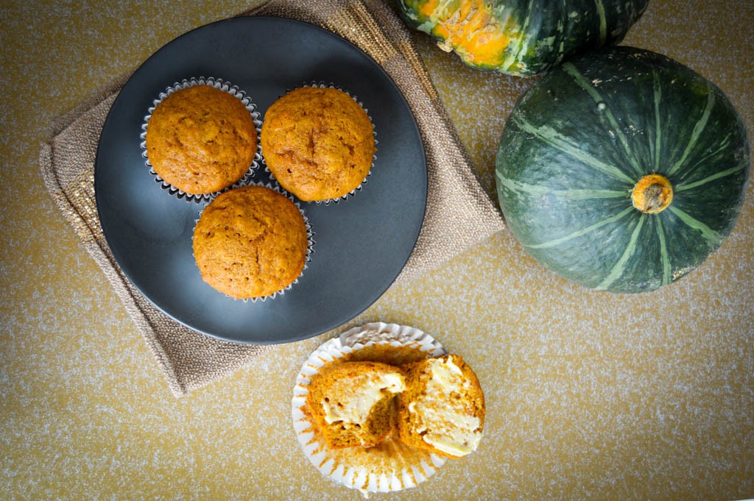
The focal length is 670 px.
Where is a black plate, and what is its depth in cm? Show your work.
Pixel: (336, 227)
Edges: (101, 134), (417, 232)
Size in pixels = √((417 − 101)² + (232 − 134)²) = 331 px
Physical size ≈ 21.3 cm
Depth = focal length × physical size ÷ size in pixels = 670 × 21.3 ÷ 331 = 43.1 cm
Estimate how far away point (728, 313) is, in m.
0.498
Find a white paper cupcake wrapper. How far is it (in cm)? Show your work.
Pixel: (358, 457)
Edges: (358, 327), (365, 493)
Size in pixels = √((365 − 358)² + (493 − 327)²) = 166 px
Physical size ≈ 11.4 cm
Depth = focal length × physical size ÷ size in pixels = 670 × 11.4 ÷ 166 = 46.0 cm
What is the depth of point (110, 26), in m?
0.467
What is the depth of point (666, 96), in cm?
38.2
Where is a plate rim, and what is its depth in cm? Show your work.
Pixel: (197, 205)
Edges: (184, 324), (347, 40)
Size in pixels = √((347 − 184)² + (324 − 40)²) = 327 px
Physical size ≈ 21.2 cm
Depth = focal length × physical size ÷ size in pixels = 670 × 21.2 ÷ 327 = 43.4 cm
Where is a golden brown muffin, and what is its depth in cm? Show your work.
Pixel: (317, 143)
Edges: (277, 100), (356, 186)
Size in pixels = √((356 − 277)² + (186 − 100)²) = 117 px
Physical size ≈ 6.7 cm
Depth = focal length × physical size ÷ size in pixels = 670 × 6.7 ÷ 117 = 38.4 cm
